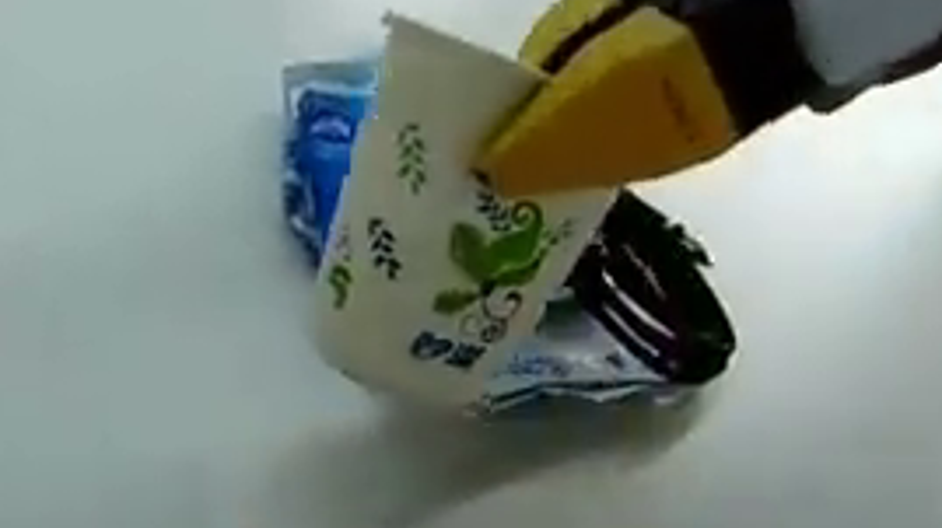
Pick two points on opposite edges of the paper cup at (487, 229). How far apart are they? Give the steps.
Physical size ≈ 5.6 cm
Edges: (340, 190), (580, 255)
Apparent size = √((580 − 340)² + (255 − 190)²) = 249 px
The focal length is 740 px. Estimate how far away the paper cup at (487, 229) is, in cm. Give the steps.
Depth = focal length × physical size ÷ apparent size = 740 × 5.6 ÷ 249 = 16.6 cm
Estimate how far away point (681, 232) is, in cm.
32.0
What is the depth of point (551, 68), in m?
0.147
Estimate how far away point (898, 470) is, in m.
0.253
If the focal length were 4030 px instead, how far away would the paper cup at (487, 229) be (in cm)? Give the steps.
Depth = focal length × physical size ÷ apparent size = 4030 × 5.6 ÷ 249 = 90.6 cm
